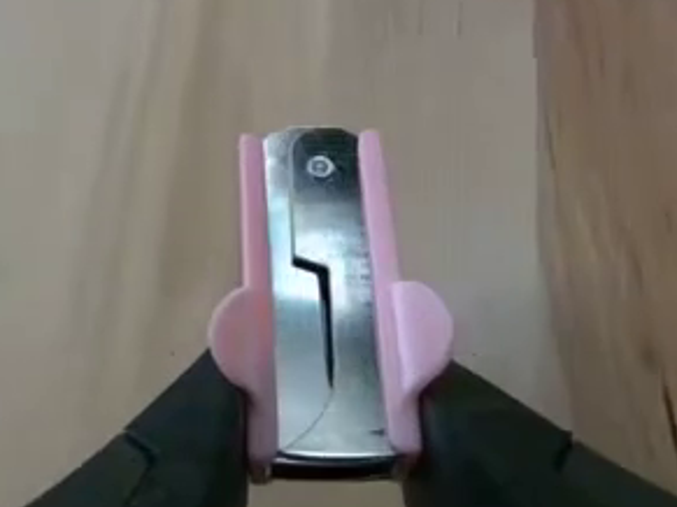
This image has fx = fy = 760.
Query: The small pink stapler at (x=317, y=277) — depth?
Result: 4.2in.
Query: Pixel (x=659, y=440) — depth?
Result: 5.2in.
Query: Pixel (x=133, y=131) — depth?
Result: 6.3in.
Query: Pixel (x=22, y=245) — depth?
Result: 5.8in.
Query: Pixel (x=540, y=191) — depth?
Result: 6.0in.
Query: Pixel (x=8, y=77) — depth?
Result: 6.6in.
